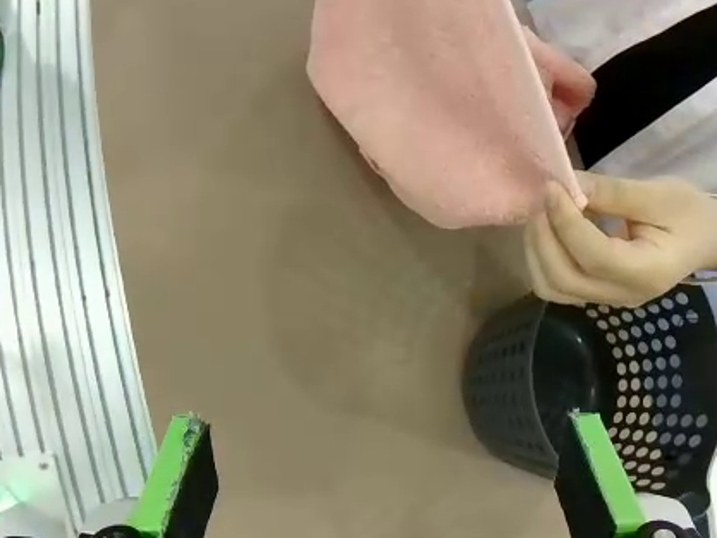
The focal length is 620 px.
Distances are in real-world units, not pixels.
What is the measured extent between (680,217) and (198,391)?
464 millimetres

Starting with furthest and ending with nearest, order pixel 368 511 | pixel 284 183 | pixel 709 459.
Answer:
1. pixel 284 183
2. pixel 368 511
3. pixel 709 459

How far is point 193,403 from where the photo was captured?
0.597 metres

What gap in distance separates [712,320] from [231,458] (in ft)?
1.665

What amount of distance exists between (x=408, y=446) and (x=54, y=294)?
1.518 feet

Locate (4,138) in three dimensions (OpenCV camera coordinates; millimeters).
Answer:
(-474, -174, 727)

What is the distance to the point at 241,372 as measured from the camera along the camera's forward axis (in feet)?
2.023

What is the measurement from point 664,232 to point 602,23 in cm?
47.0

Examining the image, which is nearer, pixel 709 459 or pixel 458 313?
pixel 709 459

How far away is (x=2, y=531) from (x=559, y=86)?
32.12 inches

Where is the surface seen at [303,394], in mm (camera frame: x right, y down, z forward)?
(-57, 129, 629)

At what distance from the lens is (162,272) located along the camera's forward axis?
615mm

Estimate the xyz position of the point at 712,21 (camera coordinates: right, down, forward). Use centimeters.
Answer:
(38.2, -26.7, 55.8)

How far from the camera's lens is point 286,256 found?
65.4cm

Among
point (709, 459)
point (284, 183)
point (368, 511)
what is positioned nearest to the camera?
point (709, 459)

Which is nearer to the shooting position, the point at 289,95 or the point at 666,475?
the point at 666,475

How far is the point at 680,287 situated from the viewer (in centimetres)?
57.7

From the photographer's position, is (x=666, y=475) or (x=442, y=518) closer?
(x=666, y=475)

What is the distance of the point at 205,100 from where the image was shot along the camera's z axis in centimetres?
66.5

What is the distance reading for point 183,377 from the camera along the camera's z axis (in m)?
0.600

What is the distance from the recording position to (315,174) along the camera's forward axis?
68.3cm

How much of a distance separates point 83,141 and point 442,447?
0.591 metres

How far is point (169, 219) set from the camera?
2.062 ft
